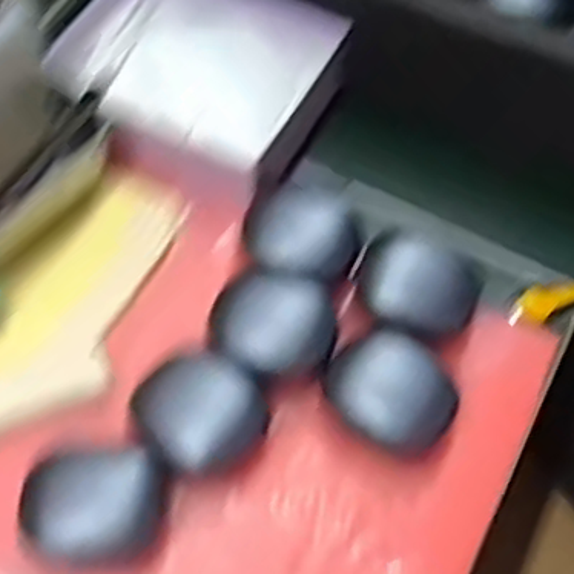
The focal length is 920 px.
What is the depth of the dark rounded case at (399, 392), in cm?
40.6
